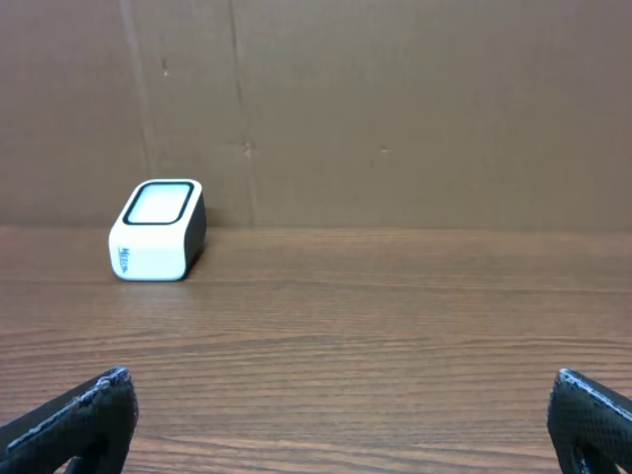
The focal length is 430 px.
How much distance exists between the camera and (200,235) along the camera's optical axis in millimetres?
581

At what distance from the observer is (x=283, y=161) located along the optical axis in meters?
0.62

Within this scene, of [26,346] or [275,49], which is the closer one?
[26,346]

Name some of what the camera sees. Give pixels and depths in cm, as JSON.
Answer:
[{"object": "brown cardboard wall", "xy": [449, 105], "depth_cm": 55.9}, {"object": "scanner", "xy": [157, 229], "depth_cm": 50.7}]

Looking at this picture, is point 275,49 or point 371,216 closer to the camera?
point 275,49

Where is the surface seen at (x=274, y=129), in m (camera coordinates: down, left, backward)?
(-0.150, 0.057, -0.602)

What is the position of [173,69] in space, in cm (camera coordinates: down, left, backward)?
(-22.6, 19.2, -58.4)

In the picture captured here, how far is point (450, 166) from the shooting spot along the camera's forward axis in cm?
59.2

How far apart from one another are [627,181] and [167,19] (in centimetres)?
65.9

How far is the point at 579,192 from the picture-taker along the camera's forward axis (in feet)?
1.92

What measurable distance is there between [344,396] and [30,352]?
297 millimetres

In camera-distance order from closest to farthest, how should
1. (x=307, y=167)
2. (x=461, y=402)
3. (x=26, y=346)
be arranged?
(x=461, y=402), (x=26, y=346), (x=307, y=167)

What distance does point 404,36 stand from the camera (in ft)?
1.74

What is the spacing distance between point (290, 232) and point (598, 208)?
44.8 centimetres

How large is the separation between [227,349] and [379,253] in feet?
0.81

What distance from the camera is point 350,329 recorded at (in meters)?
0.42

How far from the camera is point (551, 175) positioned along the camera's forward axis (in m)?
0.58

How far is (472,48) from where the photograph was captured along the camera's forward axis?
0.53 m
